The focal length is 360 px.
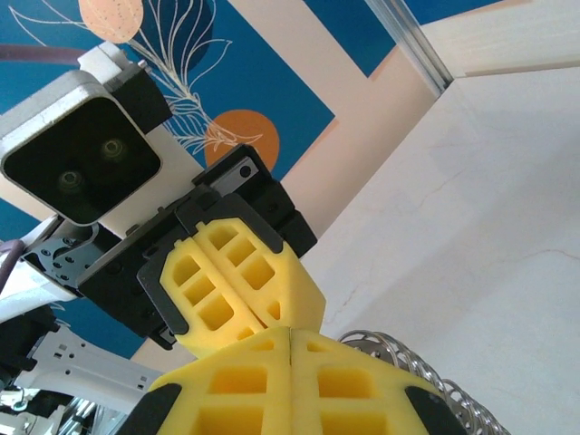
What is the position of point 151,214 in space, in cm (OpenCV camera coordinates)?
(-6.4, -0.1, 16.6)

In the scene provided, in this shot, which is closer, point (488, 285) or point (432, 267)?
point (488, 285)

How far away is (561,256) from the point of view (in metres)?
0.389

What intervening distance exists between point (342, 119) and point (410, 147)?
0.527ft

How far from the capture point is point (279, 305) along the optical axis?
12.0cm

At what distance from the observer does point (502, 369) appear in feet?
1.193

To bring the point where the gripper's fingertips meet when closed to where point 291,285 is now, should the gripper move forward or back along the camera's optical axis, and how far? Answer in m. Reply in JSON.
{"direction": "forward", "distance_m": 0.028}

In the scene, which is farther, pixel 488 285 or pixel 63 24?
pixel 63 24

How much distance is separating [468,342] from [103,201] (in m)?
0.414

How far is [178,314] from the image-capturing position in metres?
0.125

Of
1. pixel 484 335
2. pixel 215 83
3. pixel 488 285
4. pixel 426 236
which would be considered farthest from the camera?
pixel 215 83

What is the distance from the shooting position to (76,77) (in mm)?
123

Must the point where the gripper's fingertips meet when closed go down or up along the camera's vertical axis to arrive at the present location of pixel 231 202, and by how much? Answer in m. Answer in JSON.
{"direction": "up", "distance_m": 0.040}

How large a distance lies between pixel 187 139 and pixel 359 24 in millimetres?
427

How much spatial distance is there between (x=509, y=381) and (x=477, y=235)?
19.7 cm

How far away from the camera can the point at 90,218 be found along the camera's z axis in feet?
0.455

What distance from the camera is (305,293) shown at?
0.128 metres

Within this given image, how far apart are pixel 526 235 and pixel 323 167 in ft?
1.461

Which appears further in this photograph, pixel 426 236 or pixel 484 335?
pixel 426 236

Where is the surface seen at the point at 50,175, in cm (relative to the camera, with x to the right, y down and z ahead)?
(-8.1, -1.4, 12.0)

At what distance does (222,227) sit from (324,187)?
684 mm

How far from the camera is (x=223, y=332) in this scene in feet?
0.384

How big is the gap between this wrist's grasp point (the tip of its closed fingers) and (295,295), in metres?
0.029

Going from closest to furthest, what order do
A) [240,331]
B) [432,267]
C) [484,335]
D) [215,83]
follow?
[240,331] → [484,335] → [432,267] → [215,83]

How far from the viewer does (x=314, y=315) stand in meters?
0.127

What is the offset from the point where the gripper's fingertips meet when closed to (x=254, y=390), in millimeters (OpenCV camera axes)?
(-8, 2, -21)

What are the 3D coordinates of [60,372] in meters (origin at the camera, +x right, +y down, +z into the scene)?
(-0.262, 0.179, 0.405)
